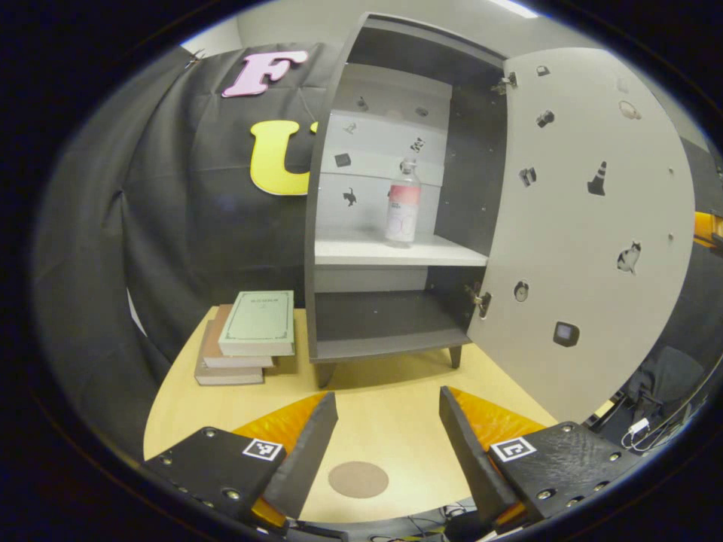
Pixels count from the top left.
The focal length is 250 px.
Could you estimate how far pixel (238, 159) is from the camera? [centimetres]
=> 67.4 cm
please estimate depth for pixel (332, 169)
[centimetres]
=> 60.5 cm
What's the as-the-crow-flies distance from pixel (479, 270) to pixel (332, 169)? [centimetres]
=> 48.6 cm
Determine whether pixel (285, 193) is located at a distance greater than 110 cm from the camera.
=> no
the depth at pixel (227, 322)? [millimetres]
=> 552 mm
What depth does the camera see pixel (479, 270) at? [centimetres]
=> 51.5 cm
